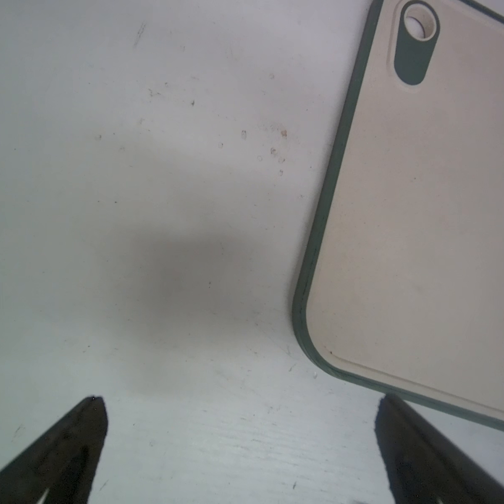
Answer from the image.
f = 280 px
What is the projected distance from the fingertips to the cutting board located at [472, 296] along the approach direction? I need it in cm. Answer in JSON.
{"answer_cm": 9.7}
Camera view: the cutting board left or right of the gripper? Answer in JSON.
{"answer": "right"}
